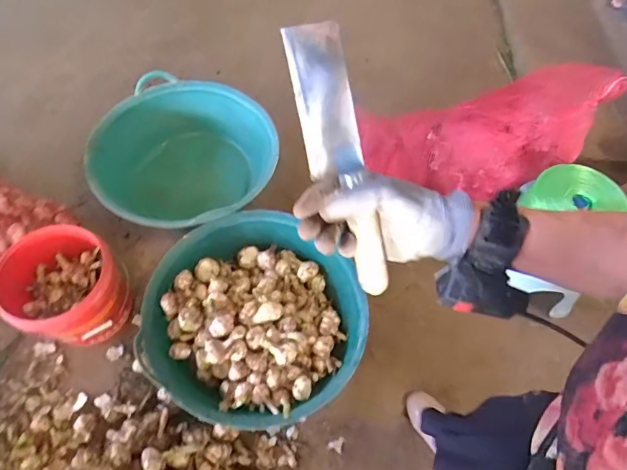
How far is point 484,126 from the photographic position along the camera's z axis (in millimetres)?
1369

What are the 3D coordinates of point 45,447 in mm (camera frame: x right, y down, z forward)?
(-673, 534, 1116)

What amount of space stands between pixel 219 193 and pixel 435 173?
81.6cm

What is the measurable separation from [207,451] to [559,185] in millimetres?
1155

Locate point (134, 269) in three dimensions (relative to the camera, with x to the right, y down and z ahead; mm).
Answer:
(-572, 109, 1422)

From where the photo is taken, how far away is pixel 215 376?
115.2 cm

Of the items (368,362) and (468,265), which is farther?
(368,362)

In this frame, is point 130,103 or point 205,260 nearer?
point 205,260

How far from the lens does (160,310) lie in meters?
1.221

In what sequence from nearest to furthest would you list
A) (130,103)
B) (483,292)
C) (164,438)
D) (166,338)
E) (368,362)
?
(483,292), (164,438), (166,338), (368,362), (130,103)

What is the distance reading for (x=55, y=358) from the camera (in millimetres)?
1251

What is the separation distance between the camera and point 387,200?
36.2cm

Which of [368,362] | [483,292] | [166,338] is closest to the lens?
[483,292]

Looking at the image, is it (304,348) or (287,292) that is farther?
(287,292)

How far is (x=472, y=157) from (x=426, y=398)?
0.732 meters

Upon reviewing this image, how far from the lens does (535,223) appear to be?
1.183 ft

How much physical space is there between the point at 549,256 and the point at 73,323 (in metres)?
1.079

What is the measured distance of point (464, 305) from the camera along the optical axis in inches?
14.35

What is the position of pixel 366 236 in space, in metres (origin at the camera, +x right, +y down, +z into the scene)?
(0.046, 0.002, 0.386)

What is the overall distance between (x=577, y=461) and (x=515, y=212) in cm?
20.1

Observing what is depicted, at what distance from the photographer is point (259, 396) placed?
1079mm

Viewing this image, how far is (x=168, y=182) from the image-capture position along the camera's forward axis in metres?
1.672

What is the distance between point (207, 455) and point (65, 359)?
50.5cm
